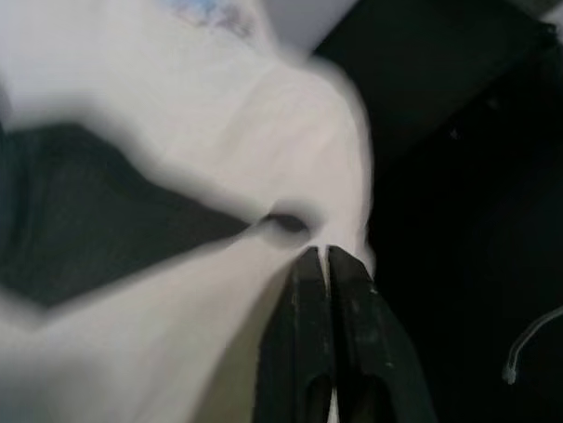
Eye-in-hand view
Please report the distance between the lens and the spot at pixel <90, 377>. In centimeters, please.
8.2cm

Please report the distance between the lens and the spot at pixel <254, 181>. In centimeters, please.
12.9cm

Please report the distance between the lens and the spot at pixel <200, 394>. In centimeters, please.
8.9cm

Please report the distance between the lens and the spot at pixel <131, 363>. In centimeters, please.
8.6cm

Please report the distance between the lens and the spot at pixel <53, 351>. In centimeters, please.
8.1cm

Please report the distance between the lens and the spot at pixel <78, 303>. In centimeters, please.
8.8cm

